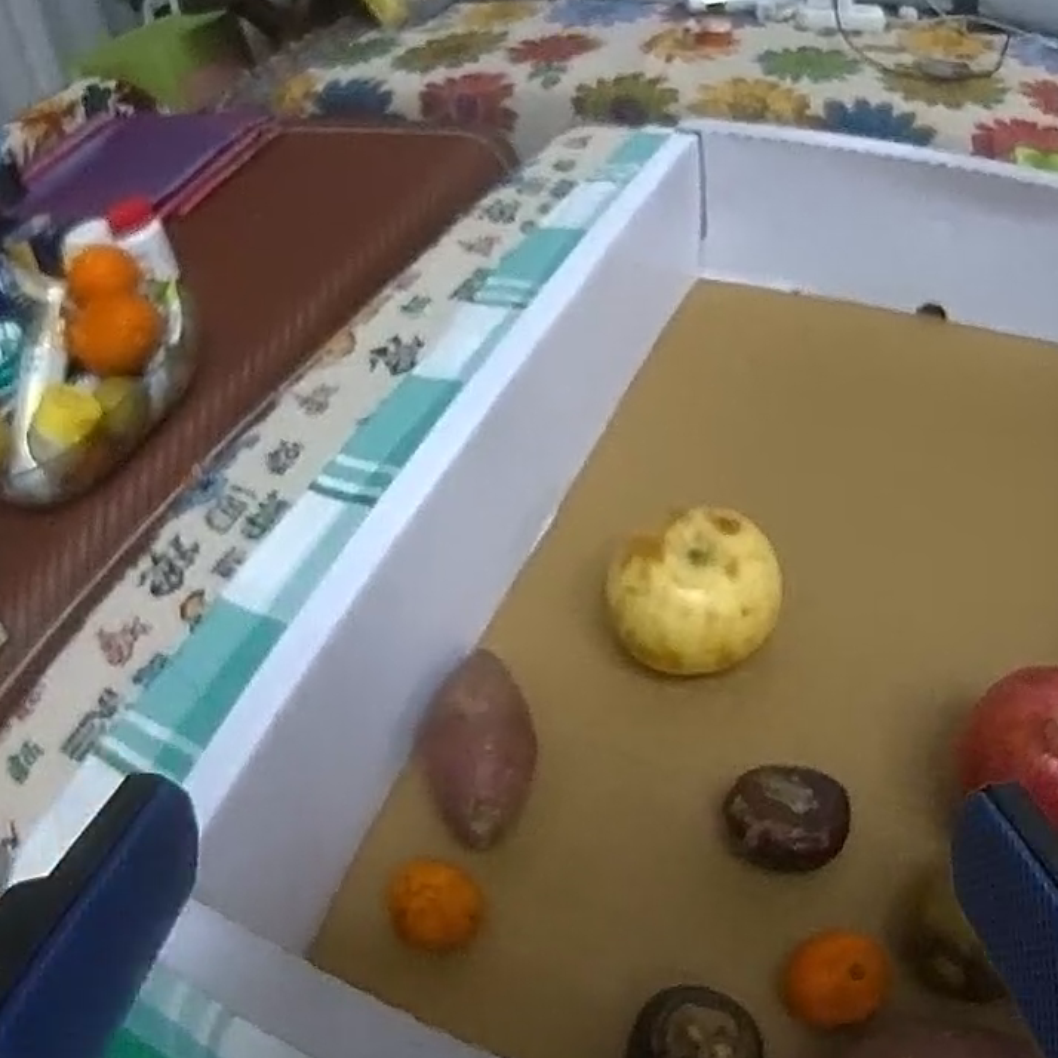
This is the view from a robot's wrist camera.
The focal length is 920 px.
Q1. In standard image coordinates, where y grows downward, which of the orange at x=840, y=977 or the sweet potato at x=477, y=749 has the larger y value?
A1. The orange.

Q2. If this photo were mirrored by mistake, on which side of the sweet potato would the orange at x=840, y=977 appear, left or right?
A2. Left.

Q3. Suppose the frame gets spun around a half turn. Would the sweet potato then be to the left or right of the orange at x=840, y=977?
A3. Right.

